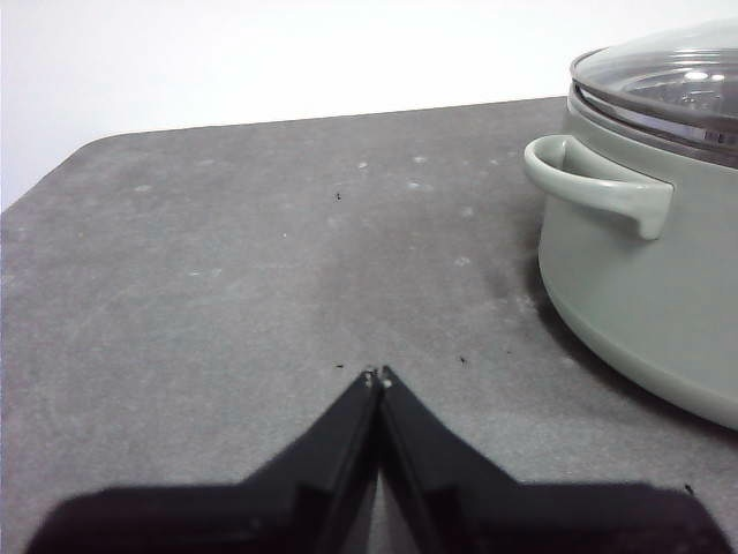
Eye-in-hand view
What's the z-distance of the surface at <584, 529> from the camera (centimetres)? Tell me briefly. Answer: It's roughly 5.2 centimetres from the lens.
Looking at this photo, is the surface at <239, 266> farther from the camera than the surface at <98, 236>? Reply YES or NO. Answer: NO.
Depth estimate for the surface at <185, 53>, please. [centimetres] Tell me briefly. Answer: Looks like 70.4 centimetres.
